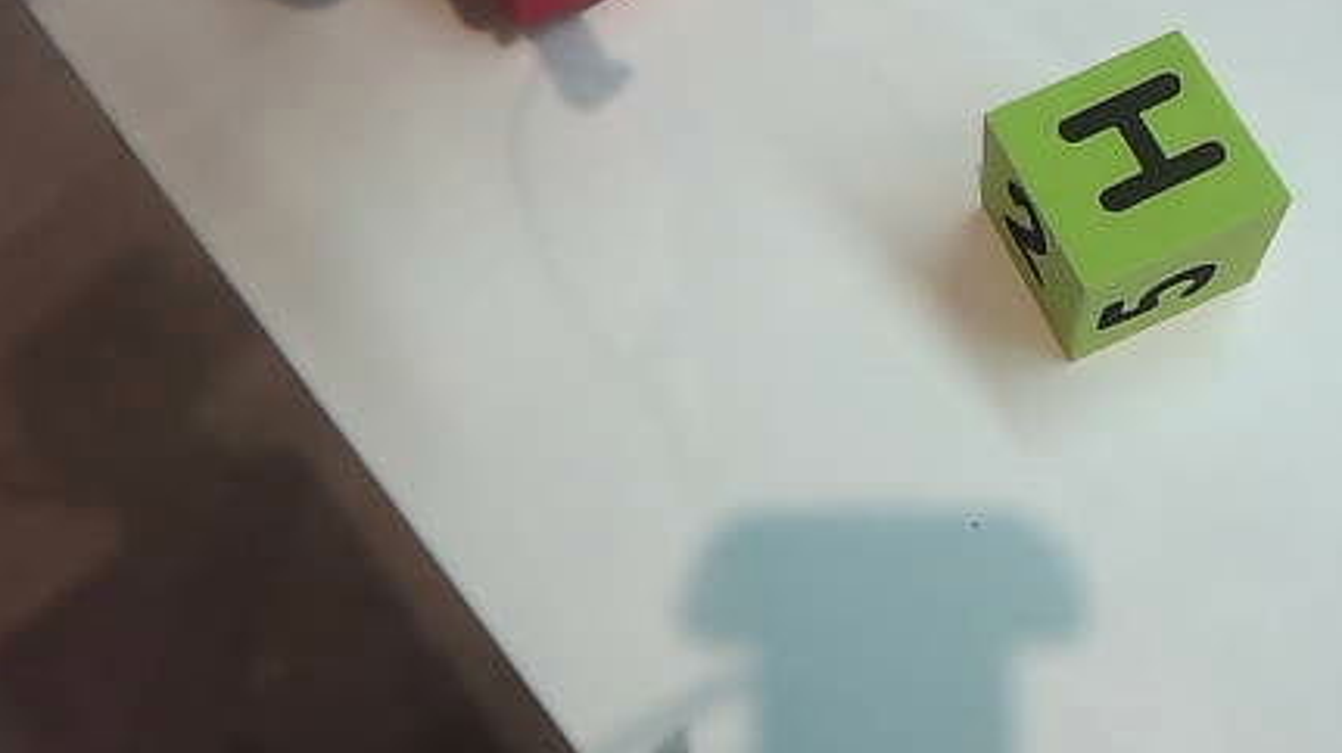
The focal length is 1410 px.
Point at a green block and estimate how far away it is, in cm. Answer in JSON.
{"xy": [1134, 203], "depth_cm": 31.6}
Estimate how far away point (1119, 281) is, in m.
0.31
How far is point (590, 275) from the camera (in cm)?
37.6
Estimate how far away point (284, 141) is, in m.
0.40
